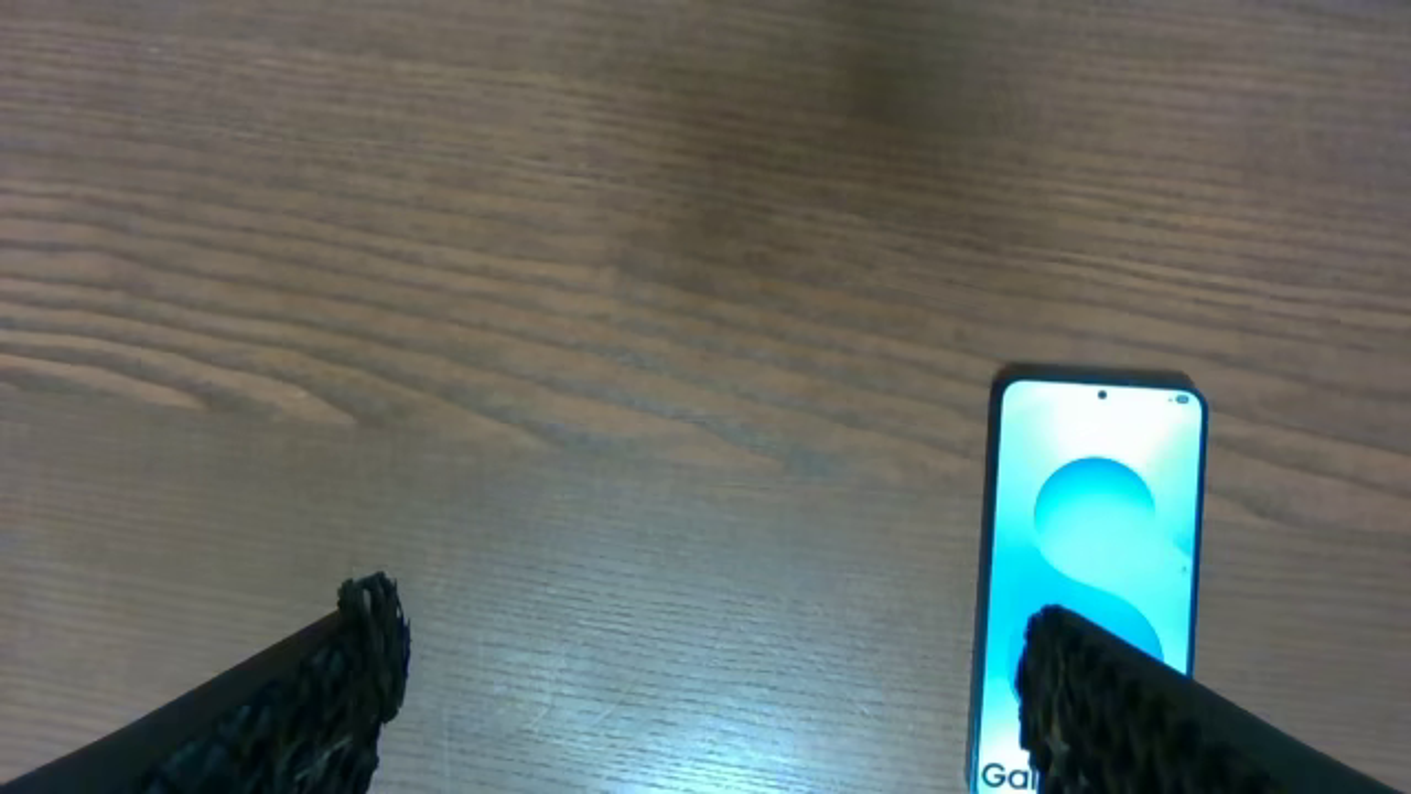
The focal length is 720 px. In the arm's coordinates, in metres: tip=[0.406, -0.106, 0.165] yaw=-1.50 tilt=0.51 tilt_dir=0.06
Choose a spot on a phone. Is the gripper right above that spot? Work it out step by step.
Phone: pixel (1094, 466)
Going straight down, the gripper lands at: (705, 512)
Error right in the image ≈ 0.141 m
Error up in the image ≈ 0.019 m
Image right, in the arm's axes = (cos(yaw), sin(yaw)) = (cos(-1.50), sin(-1.50)) = (0.071, -0.997)
Image up, in the arm's axes = (-sin(yaw), cos(yaw)) = (0.997, 0.071)
Move = error right * image right + error up * image up = 0.141 * (0.071, -0.997) + 0.019 * (0.997, 0.071) = (0.029, -0.139) m
Target = tip + move = (0.406, -0.106) + (0.029, -0.139) = (0.435, -0.245) m
Distance to move = sqrt(0.029^2 + (-0.139)^2) = 0.142 m
Lined up (within 0.02 m)? 0.142 >= 0.02, so no
